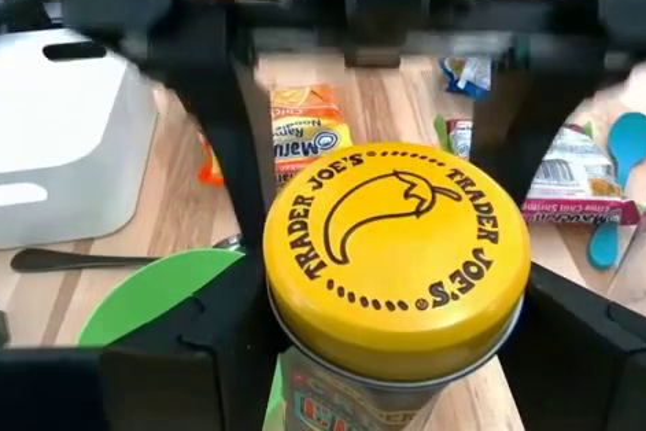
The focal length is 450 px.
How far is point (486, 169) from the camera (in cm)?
14.7
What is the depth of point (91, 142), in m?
0.30
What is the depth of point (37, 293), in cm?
31.0
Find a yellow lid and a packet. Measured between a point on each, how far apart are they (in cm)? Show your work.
Yellow lid: pixel (397, 250), depth ≈ 7.5 cm
Packet: pixel (312, 131), depth ≈ 37.8 cm
Offset across the image ≈ 6.8 cm
Depth offset = 37.8 - 7.5 = 30.3 cm
Distance = sqrt(offset across the image^2 + depth offset^2) = sqrt(6.8^2 + 30.3^2) = 31.1 cm
